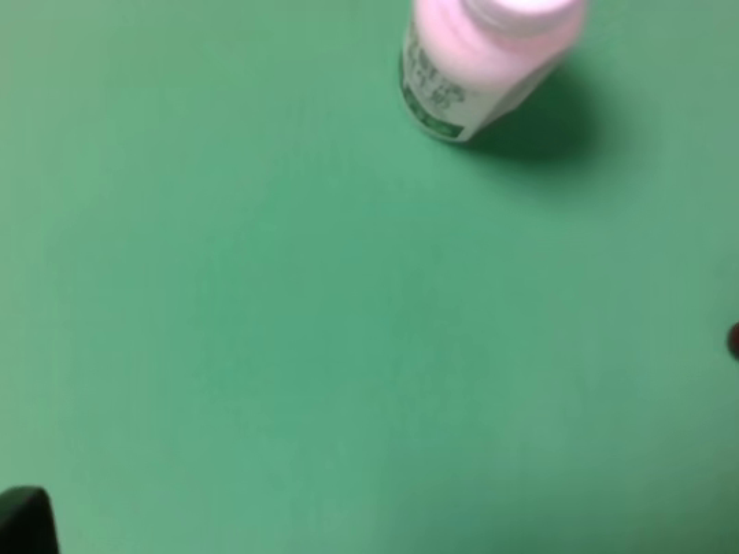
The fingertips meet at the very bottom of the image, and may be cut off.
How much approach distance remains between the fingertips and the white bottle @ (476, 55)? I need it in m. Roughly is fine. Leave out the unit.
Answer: 0.18
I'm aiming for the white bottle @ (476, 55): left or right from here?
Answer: right
